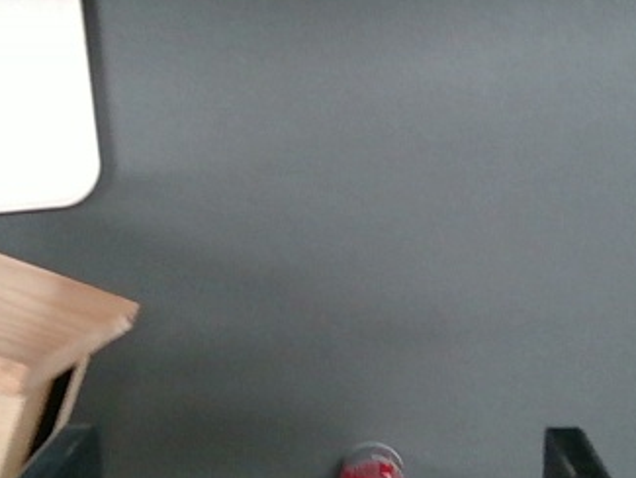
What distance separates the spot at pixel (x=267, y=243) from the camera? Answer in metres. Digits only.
0.617
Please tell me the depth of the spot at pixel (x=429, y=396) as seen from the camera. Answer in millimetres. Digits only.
626
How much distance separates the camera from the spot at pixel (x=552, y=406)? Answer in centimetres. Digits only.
62.0
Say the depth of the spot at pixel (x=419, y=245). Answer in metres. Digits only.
0.608
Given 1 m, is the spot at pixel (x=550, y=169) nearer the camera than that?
Yes
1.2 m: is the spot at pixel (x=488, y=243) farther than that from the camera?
No
